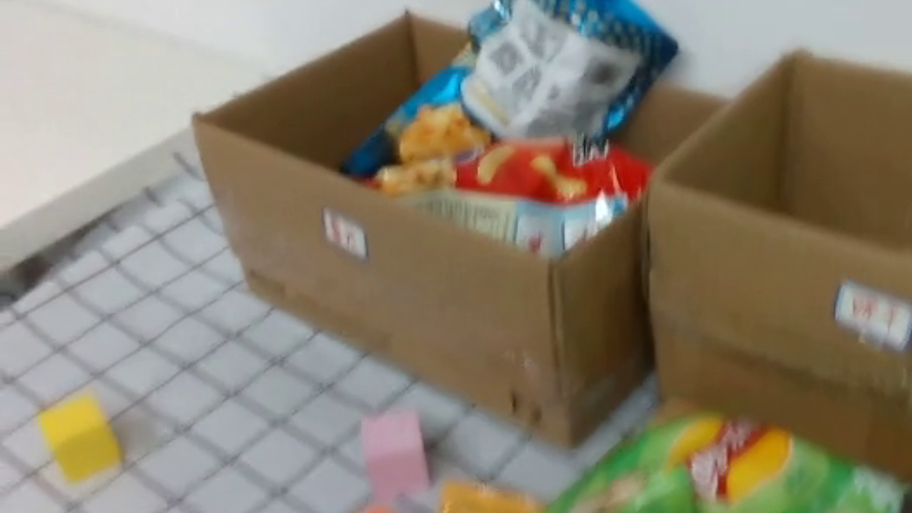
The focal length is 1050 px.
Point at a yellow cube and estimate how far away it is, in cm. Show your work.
Location: (79, 437)
Edge pixels: (62, 400), (98, 473)
Apparent span = sqrt((98 - 62)^2 + (473 - 400)^2) = 81 px
Real span: about 5.0 cm
Depth = focal length * real span / apparent span = 1050 * 5.0 / 81 = 64.8 cm
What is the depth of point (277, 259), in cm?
70.9
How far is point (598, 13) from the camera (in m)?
0.649
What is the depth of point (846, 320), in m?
0.499
